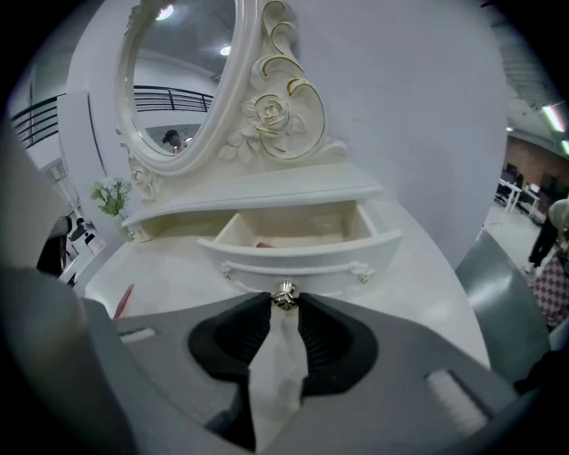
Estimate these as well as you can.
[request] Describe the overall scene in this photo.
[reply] A gripper is holding or touching the knob of an open drawer on an ornate vanity with an oval mirror. White flowers stand to the left, and a room with desks and a person is partly visible on the right.
[request] Distance between the drawer located at (297, 262) and the spot at (230, 255) please
[reply] 5.7 centimeters.
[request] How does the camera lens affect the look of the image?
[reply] It is a wide fisheye-style view, with curved distortion and dark corners.
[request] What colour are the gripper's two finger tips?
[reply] Black
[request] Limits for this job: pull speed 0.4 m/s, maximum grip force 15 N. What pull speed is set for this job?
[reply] 0.4 m/s
[request] What distance separates the drawer located at (297, 262) from the camera?
[reply] 10.2 centimeters.
